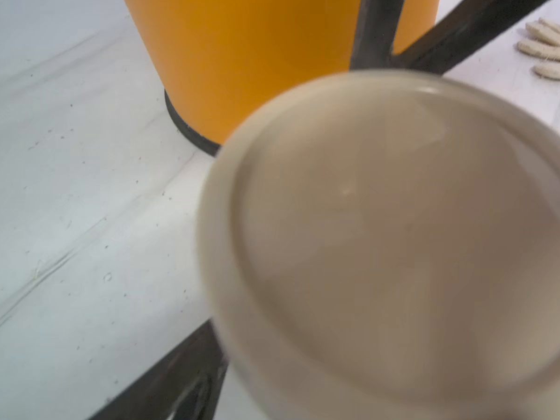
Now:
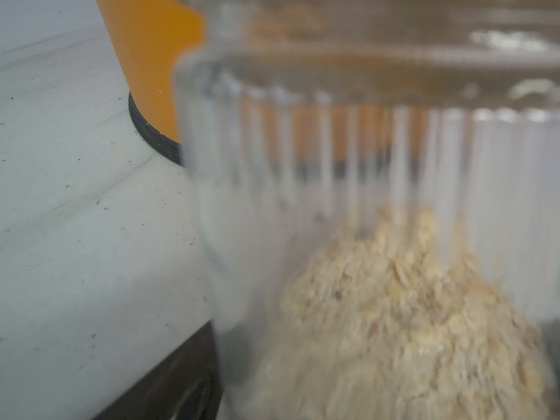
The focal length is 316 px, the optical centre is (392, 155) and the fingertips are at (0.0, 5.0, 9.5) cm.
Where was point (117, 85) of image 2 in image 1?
[152, 86]
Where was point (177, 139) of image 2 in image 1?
[214, 139]
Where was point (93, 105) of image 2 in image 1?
[137, 107]
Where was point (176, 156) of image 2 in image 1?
[213, 153]
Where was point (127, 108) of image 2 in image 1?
[165, 108]
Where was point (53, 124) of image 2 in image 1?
[111, 128]
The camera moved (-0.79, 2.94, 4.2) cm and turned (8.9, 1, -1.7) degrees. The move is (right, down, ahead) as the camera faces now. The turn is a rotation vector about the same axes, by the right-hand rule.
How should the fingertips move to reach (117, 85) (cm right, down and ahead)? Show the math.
In image 1: (152, 86)
Lens distortion: small
With the camera's turn undone = (152, 86) rotated by (-8.9, -1, 1.7) degrees = (150, 129)
Shift in y = 129 − 85 = 44 px
Pixels from centre = 129 − 155 = -26 px
Depth = (focal length × move down − pixels from centre × move ahead) ÷ shift = (316 × 2.94 − (-26) × 4.2) ÷ 44 = (929.04 − (-109.2)) ÷ 44 = 1038.24 ÷ 44 = 23.6 cm
Right of the camera ≈ -20.6 cm
Down from the camera ≈ -4.9 cm
From the fingertips = (right, down, depth) − fingertips = (-20.6, -4.9, 23.6) − (0.0, 5.0, 9.5) = (-20.6, -9.9, 14.1) cm
Between the fingers? no
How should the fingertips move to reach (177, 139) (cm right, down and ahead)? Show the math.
In image 1: (214, 139)
Lens distortion: small
With the camera's turn undone = (214, 139) rotated by (-8.9, -1, 1.7) degrees = (206, 183)
Shift in y = 183 − 139 = 44 px
Pixels from centre = 183 − 155 = 28 px
Depth = (focal length × move down − pixels from centre × move ahead) ÷ shift = (316 × 2.94 − 28 × 4.2) ÷ 44 = (929.04 − 117.6) ÷ 44 = 811.44 ÷ 44 = 18.4 cm
Right of the camera = (x − centre x) × depth ÷ focal length = (177 − 392) × 18.4 ÷ 316 = -12.5 cm
Down from the camera = (y − centre y) × depth ÷ focal length = (139 − 155) × 18.4 ÷ 316 = -0.9 cm
From the fingertips = (right, down, depth) − fingertips = (-12.5, -0.9, 18.4) − (0.0, 5.0, 9.5) = (-12.5, -5.9, 8.9) cm
Between the fingers? no
